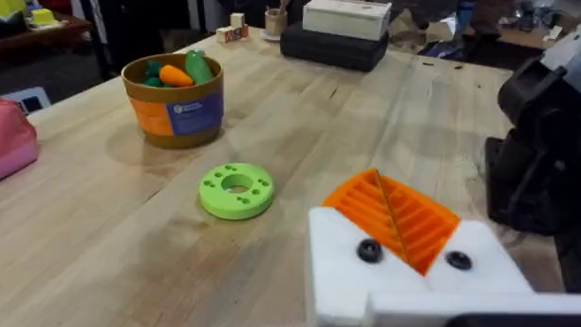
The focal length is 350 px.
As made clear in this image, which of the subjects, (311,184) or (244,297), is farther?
(311,184)

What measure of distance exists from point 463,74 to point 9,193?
2.871 ft

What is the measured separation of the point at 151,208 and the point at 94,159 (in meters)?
0.146

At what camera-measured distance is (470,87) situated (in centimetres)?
74.4

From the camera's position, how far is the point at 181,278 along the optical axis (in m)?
0.330

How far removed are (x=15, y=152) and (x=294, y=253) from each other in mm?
387

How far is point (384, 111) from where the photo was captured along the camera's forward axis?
2.086 ft

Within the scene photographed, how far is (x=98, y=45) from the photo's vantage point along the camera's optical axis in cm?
264.3

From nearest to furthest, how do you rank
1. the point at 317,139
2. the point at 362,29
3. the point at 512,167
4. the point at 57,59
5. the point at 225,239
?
1. the point at 225,239
2. the point at 512,167
3. the point at 317,139
4. the point at 362,29
5. the point at 57,59

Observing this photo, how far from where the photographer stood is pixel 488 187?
455 mm

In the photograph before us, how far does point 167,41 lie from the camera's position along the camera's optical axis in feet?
7.970

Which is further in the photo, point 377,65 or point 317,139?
point 377,65

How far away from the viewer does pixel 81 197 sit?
0.420 m

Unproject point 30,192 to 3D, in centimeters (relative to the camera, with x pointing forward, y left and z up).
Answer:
(42.4, 31.7, -3.5)

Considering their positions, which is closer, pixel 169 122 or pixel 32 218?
pixel 32 218

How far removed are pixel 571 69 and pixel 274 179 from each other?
0.344m

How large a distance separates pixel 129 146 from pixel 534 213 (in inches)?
21.27

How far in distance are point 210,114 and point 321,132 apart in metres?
0.181

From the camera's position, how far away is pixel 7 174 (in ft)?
1.454

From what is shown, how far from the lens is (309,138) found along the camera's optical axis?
0.550 m

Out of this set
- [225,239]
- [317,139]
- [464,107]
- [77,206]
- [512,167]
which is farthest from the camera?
[464,107]

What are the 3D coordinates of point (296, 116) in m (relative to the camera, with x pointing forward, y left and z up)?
(0.609, -0.011, 0.083)

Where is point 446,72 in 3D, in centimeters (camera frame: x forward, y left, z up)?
(80.9, -36.5, 21.2)
